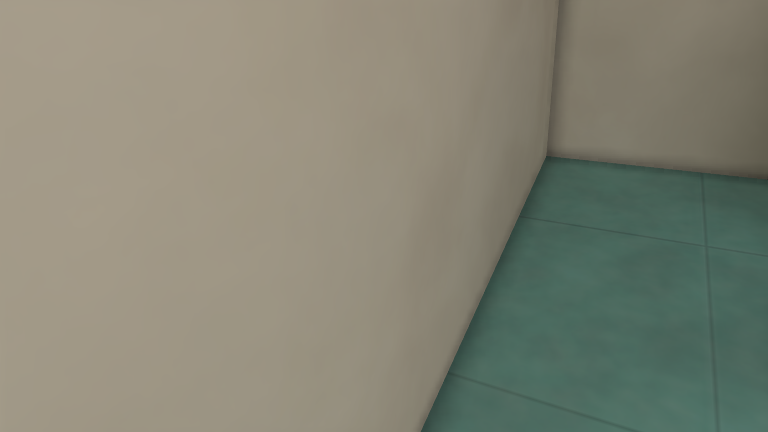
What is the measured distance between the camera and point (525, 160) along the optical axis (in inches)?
40.97

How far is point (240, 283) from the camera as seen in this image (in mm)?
290

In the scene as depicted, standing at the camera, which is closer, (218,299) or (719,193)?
(218,299)

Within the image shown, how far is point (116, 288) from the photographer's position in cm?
21.7

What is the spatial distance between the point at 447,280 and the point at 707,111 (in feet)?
2.642

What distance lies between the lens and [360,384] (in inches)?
18.41

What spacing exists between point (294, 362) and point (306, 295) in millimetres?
49

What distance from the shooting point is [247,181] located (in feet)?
0.923

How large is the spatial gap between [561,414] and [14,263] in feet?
2.196

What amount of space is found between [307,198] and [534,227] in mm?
790

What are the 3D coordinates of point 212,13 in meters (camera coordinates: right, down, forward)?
(-0.083, -0.098, 0.240)

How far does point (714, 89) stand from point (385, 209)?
95.6cm

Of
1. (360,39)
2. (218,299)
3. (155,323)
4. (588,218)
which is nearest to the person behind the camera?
(155,323)

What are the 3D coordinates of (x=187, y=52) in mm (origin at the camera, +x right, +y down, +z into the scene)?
(-92, -76, 230)

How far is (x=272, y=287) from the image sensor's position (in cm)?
31.9

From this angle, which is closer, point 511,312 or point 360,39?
point 360,39

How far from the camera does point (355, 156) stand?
0.388 metres

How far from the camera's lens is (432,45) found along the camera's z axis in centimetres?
49.1

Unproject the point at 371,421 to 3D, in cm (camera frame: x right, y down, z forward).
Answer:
(-1.3, 21.2, 50.7)

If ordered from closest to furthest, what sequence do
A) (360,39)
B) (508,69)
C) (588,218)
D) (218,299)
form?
1. (218,299)
2. (360,39)
3. (508,69)
4. (588,218)

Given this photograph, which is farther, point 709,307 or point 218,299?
point 709,307

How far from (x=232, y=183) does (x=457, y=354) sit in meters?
0.592

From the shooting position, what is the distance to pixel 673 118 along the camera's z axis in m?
1.113
